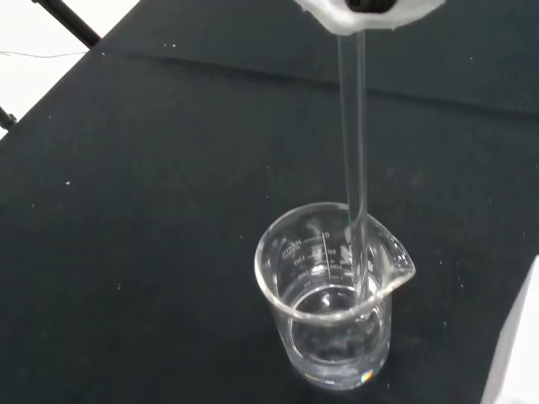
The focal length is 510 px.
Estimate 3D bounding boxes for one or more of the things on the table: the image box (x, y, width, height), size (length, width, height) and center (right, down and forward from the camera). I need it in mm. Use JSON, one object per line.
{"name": "clear glass beaker", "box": [254, 203, 161, 188], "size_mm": [67, 67, 97], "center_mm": [34, 58, 289]}

